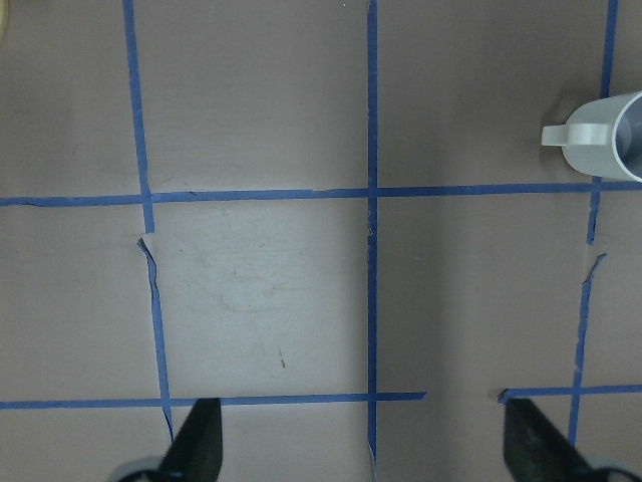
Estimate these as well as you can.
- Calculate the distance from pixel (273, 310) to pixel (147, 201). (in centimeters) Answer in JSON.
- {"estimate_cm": 18.1}
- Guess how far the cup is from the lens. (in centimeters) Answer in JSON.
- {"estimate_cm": 39.9}
